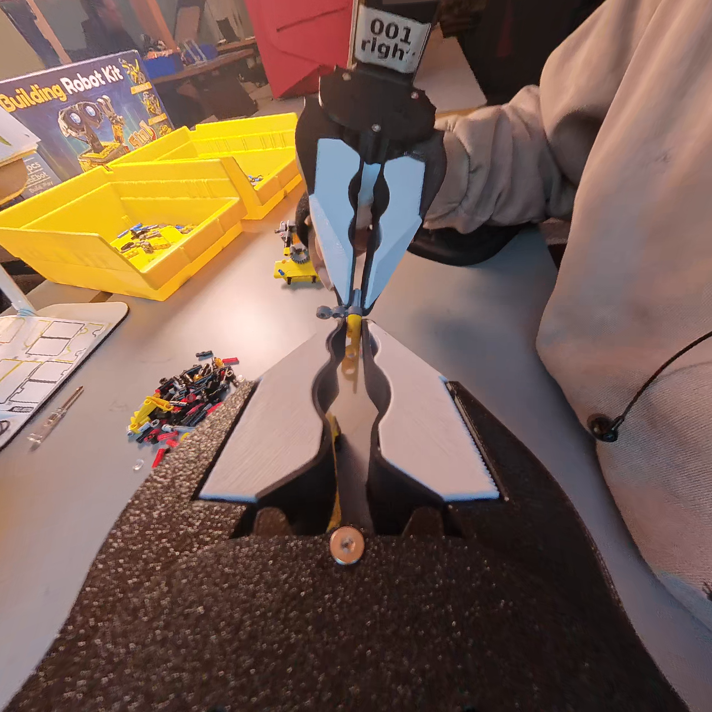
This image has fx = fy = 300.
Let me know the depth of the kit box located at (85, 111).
19.5 in.
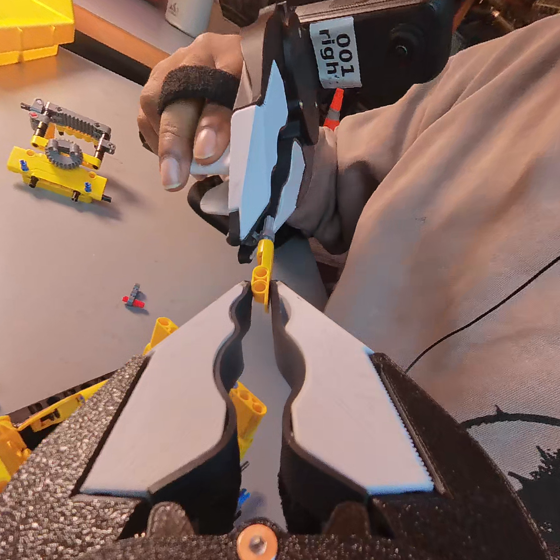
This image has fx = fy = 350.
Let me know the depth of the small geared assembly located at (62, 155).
12.4 in.
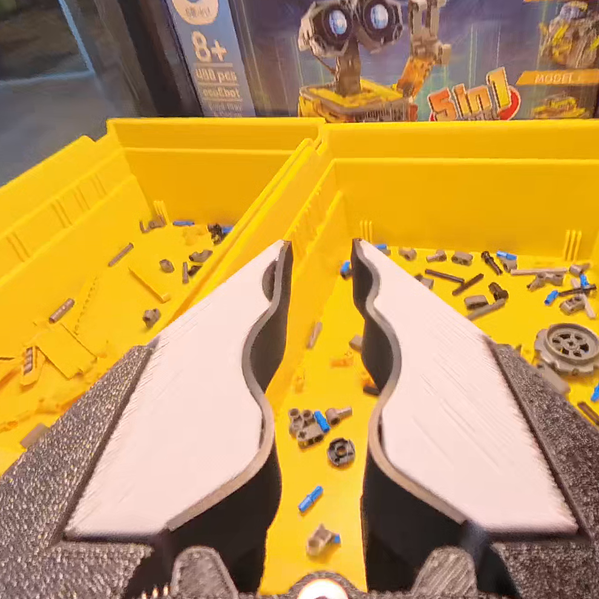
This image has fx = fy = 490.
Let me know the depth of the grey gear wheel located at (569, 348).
10.9 in.
